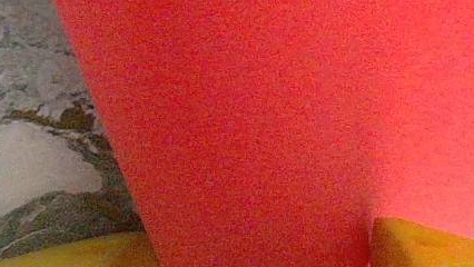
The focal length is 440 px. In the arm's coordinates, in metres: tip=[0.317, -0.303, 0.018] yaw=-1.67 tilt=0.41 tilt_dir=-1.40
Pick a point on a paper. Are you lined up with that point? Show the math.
Paper: pixel (267, 35)
Going straight down, the gripper lands at: (255, 243)
Offset right in the image ≈ 0.001 m
Offset up in the image ≈ 0.046 m
Image right, in the arm's axes = (cos(yaw), sin(yaw)) = (cos(-1.67), sin(-1.67)) = (-0.099, -0.995)
Image up, in the arm's axes = (-sin(yaw), cos(yaw)) = (0.995, -0.099)
Move = offset right · image right + offset up · image up = 0.001 · (-0.099, -0.995) + 0.046 · (0.995, -0.099) = (0.046, -0.006) m
Target = tip + move = (0.317, -0.303) + (0.046, -0.006) = (0.363, -0.309) m
Length of the move = √(0.046² + (-0.006)²) = 0.046 m
Lined up (within 0.02 m)? 0.046 ≥ 0.02, so no
